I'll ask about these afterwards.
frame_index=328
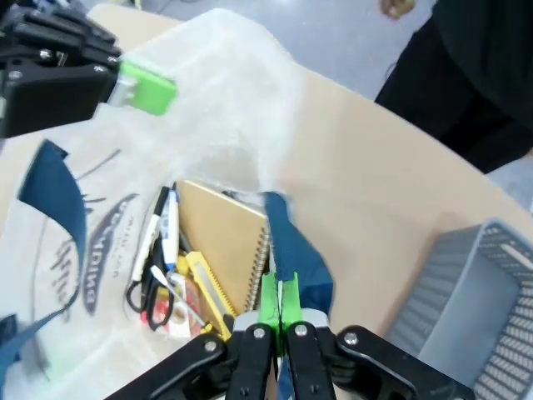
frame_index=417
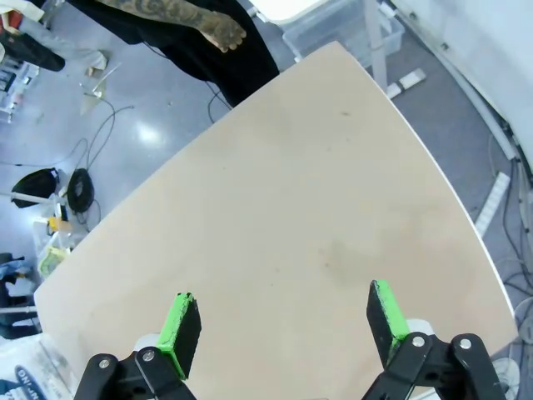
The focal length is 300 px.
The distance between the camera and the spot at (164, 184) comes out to 60 cm.
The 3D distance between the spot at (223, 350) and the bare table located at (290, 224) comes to 26 cm.
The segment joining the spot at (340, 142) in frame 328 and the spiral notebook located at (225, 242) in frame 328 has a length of 19 cm.
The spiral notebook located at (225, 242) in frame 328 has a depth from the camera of 33 cm.
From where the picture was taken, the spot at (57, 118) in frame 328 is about 10 cm away.
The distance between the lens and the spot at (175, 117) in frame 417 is 182 cm.
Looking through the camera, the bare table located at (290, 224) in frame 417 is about 48 cm away.
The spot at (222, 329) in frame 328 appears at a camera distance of 33 cm.
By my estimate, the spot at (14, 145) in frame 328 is 47 cm from the camera.
